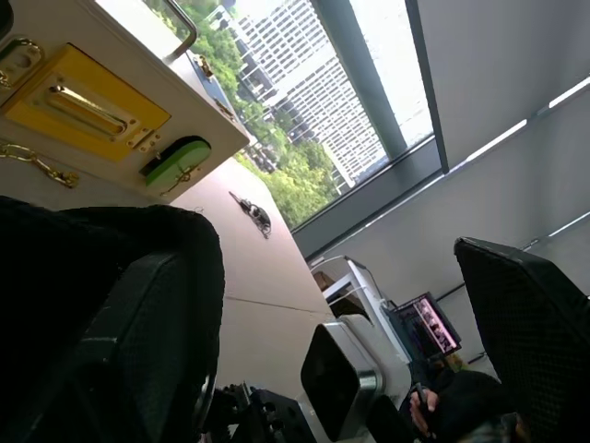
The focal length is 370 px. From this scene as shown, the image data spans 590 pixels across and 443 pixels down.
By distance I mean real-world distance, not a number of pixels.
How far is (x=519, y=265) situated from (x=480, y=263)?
0.051ft

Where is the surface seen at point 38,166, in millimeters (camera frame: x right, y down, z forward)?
(-189, -51, 270)

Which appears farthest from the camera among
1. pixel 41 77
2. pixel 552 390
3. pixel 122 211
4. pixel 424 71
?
pixel 424 71

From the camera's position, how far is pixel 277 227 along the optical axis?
2.586 feet

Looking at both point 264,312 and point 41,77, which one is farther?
point 264,312

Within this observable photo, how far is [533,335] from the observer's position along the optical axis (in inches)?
2.74

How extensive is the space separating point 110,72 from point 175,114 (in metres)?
0.070

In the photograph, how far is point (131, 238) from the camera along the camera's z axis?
0.097m

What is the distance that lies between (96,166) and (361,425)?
291 mm

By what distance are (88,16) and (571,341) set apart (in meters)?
0.274

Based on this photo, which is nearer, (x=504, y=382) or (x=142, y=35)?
(x=504, y=382)

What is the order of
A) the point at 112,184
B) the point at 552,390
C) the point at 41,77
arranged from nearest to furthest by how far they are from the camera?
the point at 552,390 → the point at 41,77 → the point at 112,184

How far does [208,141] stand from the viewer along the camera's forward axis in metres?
0.374

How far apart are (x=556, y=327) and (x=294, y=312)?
52.7cm

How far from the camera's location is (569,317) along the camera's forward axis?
62mm

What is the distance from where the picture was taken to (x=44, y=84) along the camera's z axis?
0.771 feet

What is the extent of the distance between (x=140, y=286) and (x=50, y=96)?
0.242 meters

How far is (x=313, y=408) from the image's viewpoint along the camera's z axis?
0.171 metres

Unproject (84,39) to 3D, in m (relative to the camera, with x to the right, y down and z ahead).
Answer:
(-0.131, -0.123, 0.226)

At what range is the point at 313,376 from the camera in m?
0.175

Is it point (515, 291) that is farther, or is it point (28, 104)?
point (28, 104)

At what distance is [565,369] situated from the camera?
0.062 meters

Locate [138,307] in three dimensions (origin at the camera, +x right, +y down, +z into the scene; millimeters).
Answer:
(-27, 13, 65)
